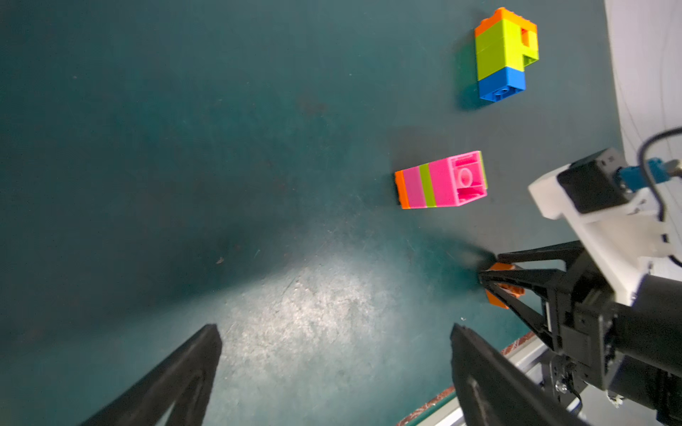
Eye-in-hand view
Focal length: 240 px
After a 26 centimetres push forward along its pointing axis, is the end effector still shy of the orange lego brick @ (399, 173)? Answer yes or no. No
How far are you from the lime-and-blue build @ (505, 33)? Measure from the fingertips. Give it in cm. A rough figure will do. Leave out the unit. 31
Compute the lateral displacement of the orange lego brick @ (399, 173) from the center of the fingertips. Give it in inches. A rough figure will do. right: 2
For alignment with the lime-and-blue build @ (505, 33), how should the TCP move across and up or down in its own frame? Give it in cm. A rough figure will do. right: 17; up: 13
